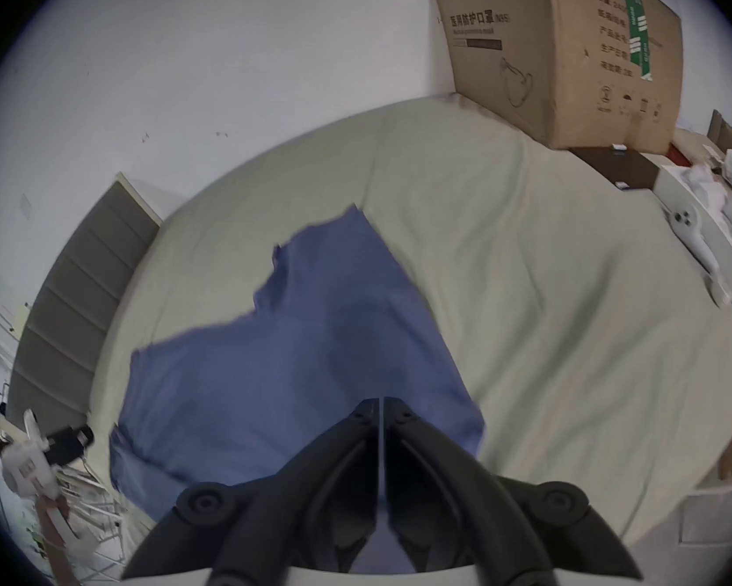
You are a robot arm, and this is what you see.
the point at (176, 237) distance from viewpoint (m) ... 0.693
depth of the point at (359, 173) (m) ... 0.471
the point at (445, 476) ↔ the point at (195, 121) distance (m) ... 1.215
